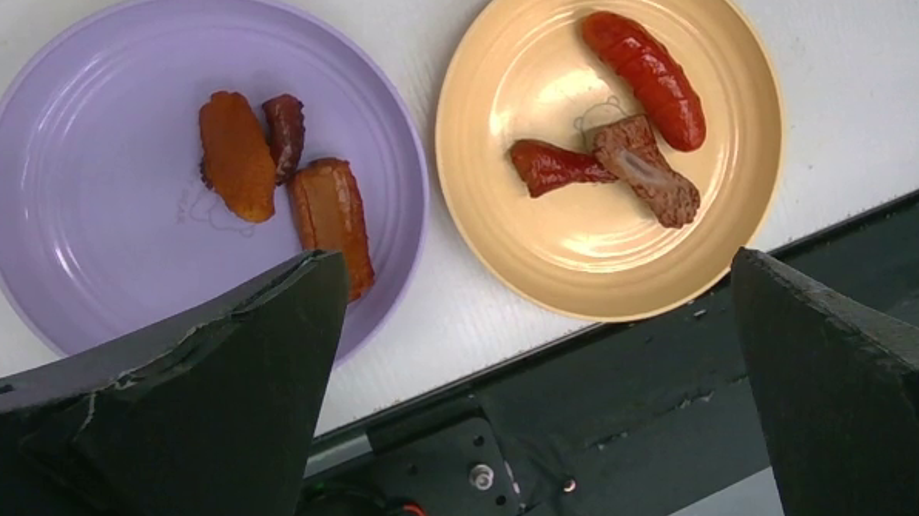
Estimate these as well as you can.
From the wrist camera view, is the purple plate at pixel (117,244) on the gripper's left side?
yes
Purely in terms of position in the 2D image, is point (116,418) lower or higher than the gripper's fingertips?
Point (116,418) is lower in the 2D image.
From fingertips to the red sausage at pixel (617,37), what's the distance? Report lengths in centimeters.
That's about 23.1 cm.
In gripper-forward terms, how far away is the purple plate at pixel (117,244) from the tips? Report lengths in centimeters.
10.2 cm in the pointing direction.
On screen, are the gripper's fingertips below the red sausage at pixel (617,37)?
Yes.
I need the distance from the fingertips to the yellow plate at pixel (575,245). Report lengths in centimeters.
That's about 23.5 cm.
